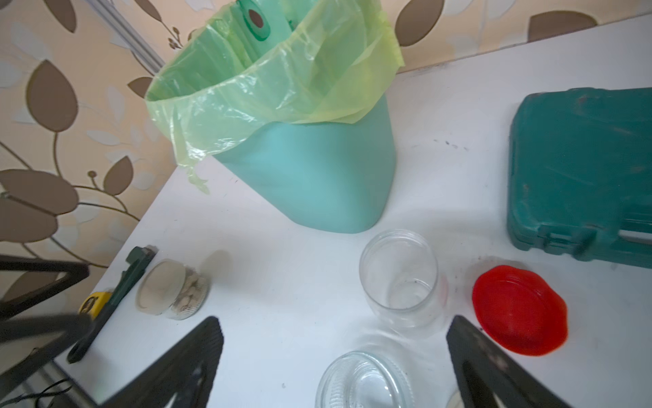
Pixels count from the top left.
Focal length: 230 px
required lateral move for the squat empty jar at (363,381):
Right
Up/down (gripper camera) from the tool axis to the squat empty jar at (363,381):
Down
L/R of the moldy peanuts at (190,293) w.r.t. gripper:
Left
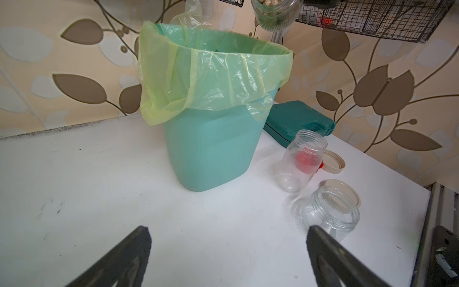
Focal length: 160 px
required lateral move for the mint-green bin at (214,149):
Left
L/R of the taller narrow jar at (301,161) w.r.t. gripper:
Right
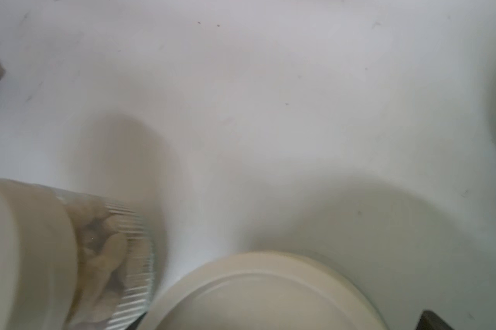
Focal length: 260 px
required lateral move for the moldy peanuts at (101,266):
Left
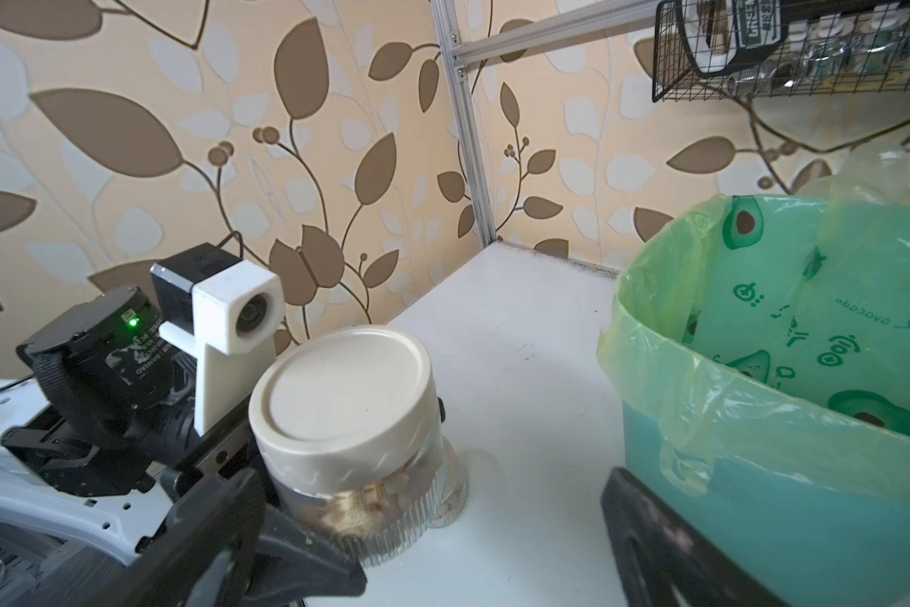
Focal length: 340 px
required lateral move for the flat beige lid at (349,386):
Left
